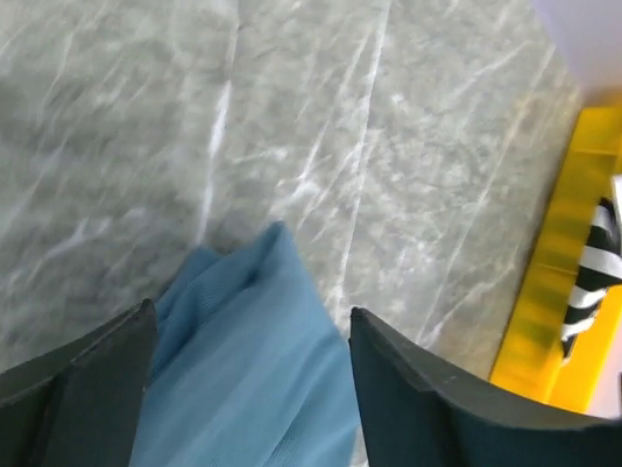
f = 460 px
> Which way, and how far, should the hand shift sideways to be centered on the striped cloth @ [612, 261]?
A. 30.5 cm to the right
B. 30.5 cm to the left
A
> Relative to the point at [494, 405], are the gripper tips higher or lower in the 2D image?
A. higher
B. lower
A
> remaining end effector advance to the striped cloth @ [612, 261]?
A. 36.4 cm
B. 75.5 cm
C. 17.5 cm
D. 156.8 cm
C
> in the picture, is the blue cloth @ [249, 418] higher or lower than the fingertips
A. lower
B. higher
A
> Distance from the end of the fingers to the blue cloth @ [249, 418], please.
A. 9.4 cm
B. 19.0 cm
A
